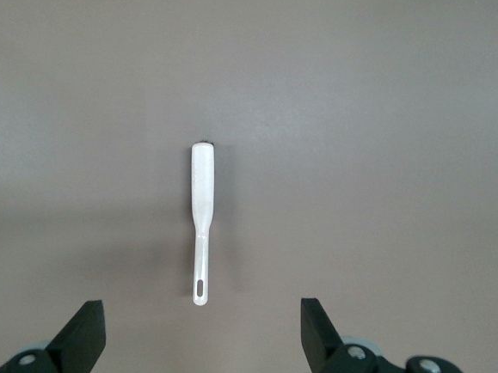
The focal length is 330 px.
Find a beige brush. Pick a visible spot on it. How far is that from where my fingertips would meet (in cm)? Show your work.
Where the fingertips would meet: pixel (203, 304), depth ≈ 16.4 cm
Beige brush: pixel (202, 208), depth ≈ 58.7 cm
Ahead = object depth - fingertip depth = 58.7 - 16.4 = 42.3 cm
Right of the fingertips ≈ -2.9 cm
Down from the fingertips ≈ -1.6 cm
Straight-line distance = √(ahead² + right² + down²) = √(42.3² + (-2.9)² + (-1.6)²) = 42.4 cm
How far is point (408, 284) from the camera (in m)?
0.65
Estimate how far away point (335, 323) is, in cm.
65.5
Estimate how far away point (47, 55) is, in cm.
60.3
